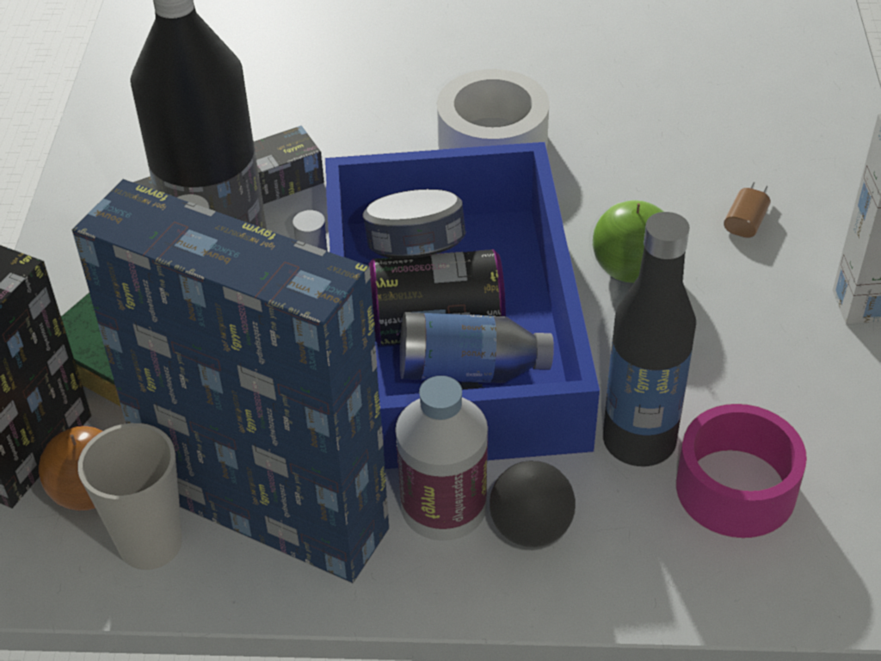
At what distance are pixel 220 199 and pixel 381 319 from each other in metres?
0.163

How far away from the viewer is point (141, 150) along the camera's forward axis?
1.409 meters

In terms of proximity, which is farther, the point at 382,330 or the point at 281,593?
the point at 382,330

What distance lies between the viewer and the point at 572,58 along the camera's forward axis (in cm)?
150.1

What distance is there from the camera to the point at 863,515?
1.092 metres

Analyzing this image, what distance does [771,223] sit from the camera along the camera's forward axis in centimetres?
131.9

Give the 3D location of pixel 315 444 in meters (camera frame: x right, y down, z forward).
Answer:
(-0.084, 0.076, 0.950)

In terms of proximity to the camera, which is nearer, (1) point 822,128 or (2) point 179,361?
(2) point 179,361

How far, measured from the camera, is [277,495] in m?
1.021

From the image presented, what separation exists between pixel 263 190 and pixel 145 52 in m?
0.279

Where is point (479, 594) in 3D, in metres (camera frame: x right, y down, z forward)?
(0.029, 0.195, 1.049)

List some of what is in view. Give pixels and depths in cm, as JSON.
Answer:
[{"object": "cylinder", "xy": [311, 229], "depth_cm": 126.5}]

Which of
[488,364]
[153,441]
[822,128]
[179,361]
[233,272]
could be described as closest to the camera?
[233,272]

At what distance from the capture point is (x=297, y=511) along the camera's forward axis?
1.023 metres

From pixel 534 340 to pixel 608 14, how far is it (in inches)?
21.64

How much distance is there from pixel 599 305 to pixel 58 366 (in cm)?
46.3

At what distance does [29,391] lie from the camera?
1080 millimetres

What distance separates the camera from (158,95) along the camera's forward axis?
1.076m
